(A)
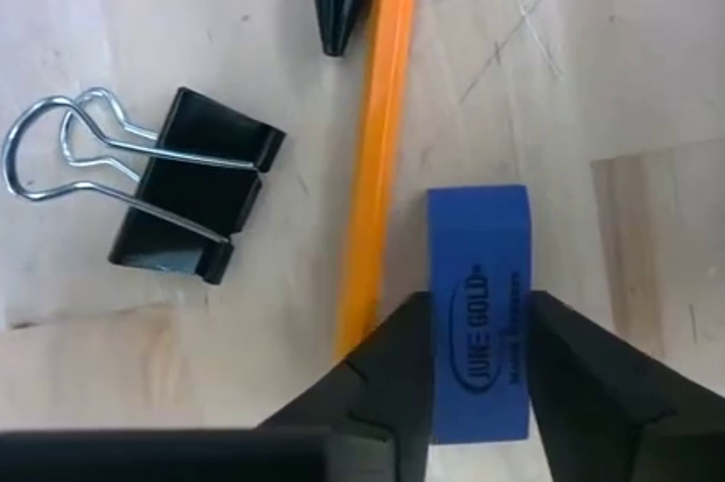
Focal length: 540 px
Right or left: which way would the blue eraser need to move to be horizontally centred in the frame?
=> Left.
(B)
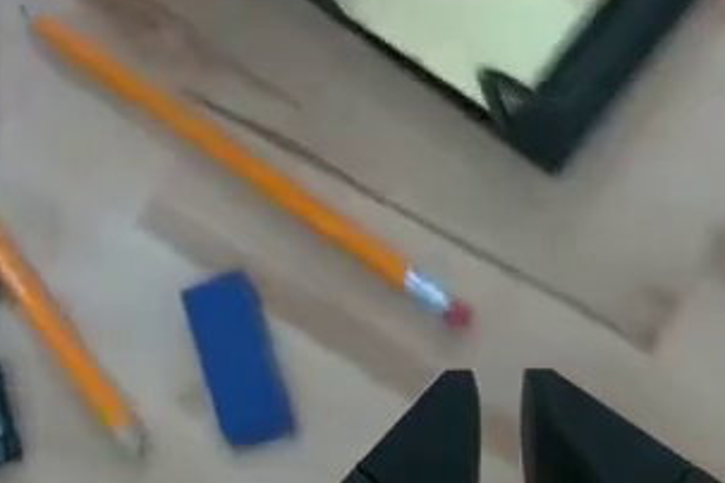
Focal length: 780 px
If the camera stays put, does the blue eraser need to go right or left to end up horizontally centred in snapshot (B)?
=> Right.
